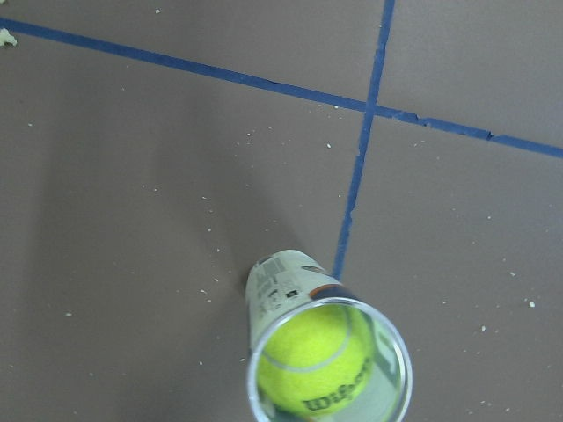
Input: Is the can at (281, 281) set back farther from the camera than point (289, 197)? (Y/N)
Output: N.
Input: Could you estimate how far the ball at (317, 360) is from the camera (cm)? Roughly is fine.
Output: Somewhere near 26 centimetres.
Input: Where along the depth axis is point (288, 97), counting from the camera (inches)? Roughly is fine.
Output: Depth: 15 inches.
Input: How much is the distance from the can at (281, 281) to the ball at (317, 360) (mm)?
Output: Somewhere around 56 millimetres.
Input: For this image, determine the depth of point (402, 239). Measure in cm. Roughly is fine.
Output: It's 41 centimetres away.
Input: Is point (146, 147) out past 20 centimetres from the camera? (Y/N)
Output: Y.
